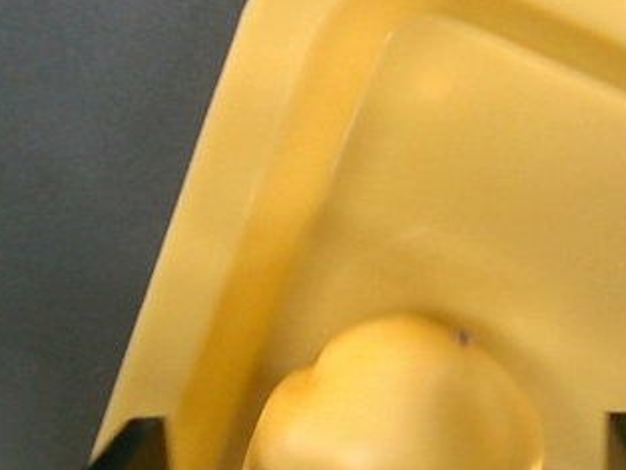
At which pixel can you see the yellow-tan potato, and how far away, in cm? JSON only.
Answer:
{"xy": [391, 435], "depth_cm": 15.5}

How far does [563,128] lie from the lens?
160 mm

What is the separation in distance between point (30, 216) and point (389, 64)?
0.308ft

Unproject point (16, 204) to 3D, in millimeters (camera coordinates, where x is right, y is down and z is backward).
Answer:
(-69, -8, -195)

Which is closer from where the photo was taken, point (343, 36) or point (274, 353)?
point (343, 36)

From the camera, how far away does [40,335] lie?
0.677 ft

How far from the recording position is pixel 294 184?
0.537 feet

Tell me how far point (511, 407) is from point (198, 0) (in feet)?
0.361

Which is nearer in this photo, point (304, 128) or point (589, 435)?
point (304, 128)

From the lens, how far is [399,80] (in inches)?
6.42

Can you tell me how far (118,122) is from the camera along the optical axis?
0.183 m

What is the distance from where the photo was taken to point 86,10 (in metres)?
0.176

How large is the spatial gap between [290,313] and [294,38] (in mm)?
68

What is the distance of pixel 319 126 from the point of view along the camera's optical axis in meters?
0.161

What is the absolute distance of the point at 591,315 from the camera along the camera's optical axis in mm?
173

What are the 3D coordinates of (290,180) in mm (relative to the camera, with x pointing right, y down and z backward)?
(-4, -11, -161)

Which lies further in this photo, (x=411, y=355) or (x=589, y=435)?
(x=589, y=435)

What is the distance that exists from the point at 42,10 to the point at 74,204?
45 mm
